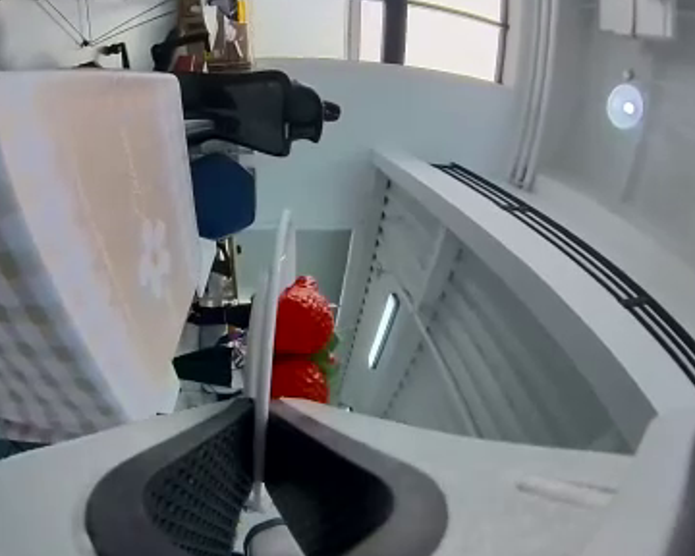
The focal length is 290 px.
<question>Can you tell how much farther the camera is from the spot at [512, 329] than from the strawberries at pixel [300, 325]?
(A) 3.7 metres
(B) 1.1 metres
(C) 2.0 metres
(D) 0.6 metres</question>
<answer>C</answer>
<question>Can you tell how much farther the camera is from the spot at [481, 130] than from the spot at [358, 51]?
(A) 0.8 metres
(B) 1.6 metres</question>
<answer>A</answer>
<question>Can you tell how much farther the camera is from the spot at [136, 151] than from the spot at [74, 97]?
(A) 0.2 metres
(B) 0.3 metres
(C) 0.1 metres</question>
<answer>A</answer>
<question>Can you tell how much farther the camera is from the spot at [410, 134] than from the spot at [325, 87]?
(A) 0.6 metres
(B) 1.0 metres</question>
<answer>A</answer>
